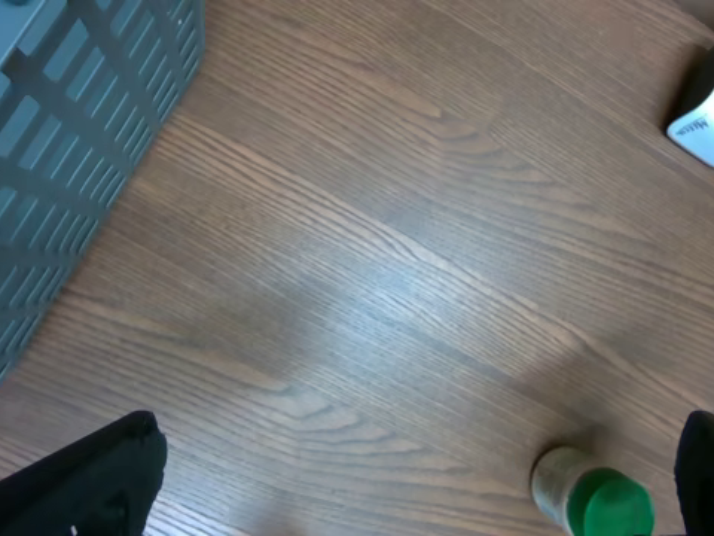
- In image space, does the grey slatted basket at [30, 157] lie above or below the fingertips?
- above
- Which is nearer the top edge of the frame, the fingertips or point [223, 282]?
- point [223, 282]
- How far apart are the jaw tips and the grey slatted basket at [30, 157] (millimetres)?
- ~208 mm
